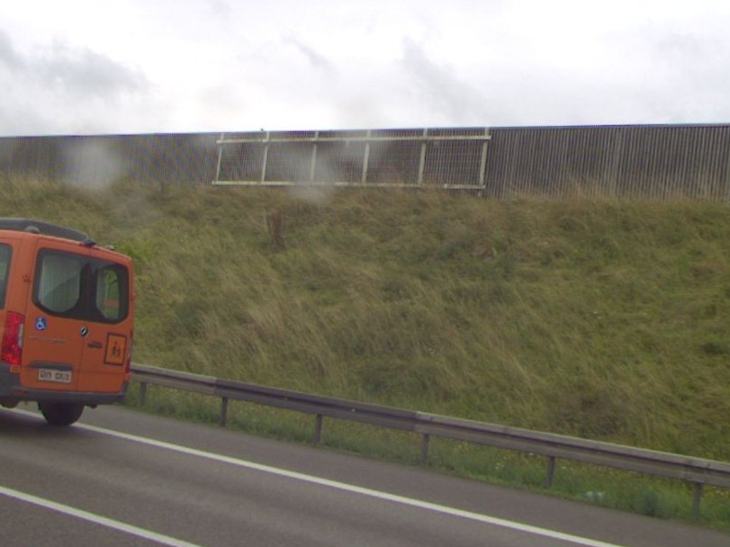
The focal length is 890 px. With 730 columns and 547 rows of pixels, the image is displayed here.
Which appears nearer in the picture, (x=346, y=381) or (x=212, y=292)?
(x=346, y=381)

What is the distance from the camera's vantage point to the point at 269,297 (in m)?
22.7

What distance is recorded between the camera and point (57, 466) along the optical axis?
8.86 meters

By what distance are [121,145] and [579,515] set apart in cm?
2887

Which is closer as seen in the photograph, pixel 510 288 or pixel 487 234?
pixel 510 288

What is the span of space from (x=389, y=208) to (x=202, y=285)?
236 inches

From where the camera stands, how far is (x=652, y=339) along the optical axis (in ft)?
59.6

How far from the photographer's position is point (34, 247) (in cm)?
1016

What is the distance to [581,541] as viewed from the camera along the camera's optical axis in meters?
8.54

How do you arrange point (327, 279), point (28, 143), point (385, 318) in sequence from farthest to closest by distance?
point (28, 143), point (327, 279), point (385, 318)

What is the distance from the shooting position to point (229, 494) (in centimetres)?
844

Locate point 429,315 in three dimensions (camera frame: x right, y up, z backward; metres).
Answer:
(1.47, -0.93, -20.38)

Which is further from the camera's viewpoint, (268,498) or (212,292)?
(212,292)

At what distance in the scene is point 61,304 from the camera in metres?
9.70

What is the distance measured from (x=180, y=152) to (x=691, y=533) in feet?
88.1

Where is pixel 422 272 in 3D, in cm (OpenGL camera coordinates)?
(144, 2, -2246)

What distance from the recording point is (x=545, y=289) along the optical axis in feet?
67.8

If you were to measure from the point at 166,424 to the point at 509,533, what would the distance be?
24.1 feet

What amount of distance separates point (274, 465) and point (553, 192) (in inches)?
668

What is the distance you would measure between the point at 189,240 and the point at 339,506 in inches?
776

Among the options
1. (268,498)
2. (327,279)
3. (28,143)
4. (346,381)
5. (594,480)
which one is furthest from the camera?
(28,143)

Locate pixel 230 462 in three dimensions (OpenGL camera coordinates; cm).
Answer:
(-163, -221, -1061)

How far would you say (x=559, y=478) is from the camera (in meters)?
13.1
